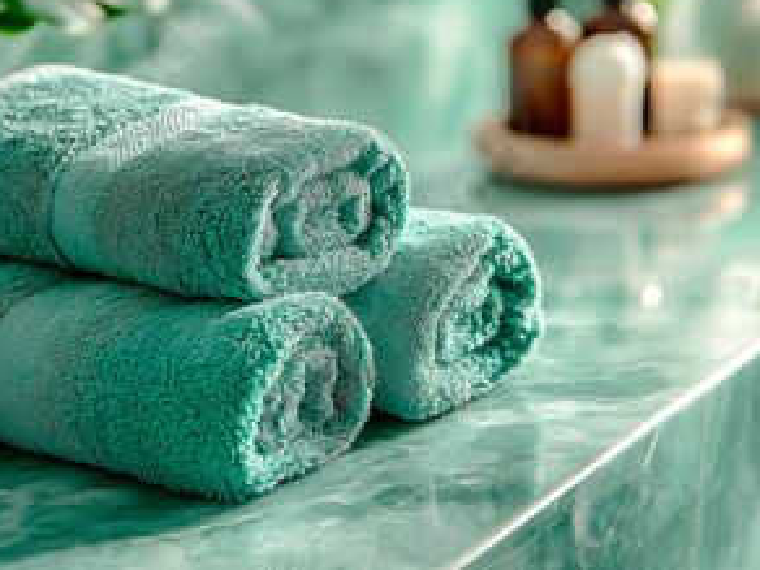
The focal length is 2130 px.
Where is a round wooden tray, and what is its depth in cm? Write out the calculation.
Location: (615, 160)
Opposite edges: (485, 160), (748, 154)
Size in the image = sqrt((748 - 485)**2 + (160 - 154)**2) = 263 px
Physical size ~ 22.9 cm
Depth = focal length * physical size / size in the image = 2130 * 22.9 / 263 = 185.5 cm
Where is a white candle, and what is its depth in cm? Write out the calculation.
Location: (607, 89)
Opposite edges: (607, 141), (610, 35)
Size in the image = sqrt((610 - 607)**2 + (141 - 35)**2) = 106 px
Physical size ~ 9.2 cm
Depth = focal length * physical size / size in the image = 2130 * 9.2 / 106 = 184.9 cm
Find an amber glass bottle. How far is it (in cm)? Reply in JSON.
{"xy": [625, 16], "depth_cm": 189.1}
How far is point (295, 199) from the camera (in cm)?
127.3
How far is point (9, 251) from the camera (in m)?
1.326
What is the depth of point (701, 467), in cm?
137.3
